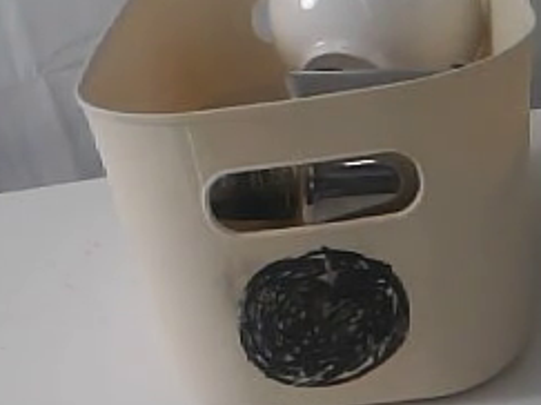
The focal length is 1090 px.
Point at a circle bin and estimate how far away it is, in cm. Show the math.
Position in the image: (390, 308)
Opposite edges: (118, 206), (527, 145)
Apparent span = √((527 − 118)² + (206 − 145)²) = 414 px
Actual span ≈ 15.6 cm
Depth = focal length × actual span ÷ apparent span = 1090 × 15.6 ÷ 414 = 41.1 cm
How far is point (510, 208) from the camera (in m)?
0.417
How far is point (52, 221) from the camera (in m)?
0.689
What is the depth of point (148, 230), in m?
0.414
